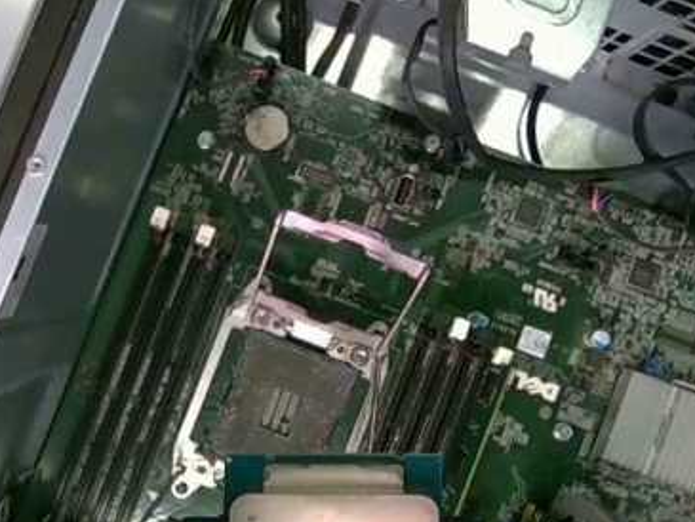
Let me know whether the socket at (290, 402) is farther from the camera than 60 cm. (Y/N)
N

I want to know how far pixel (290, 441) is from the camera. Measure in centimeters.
approximately 32.9 cm

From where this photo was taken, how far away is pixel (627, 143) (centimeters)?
approximately 36.4 cm

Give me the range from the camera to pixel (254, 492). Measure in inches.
approximately 6.1 in

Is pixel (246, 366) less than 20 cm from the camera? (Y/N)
N

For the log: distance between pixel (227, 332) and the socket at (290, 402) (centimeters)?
approximately 4.1 cm

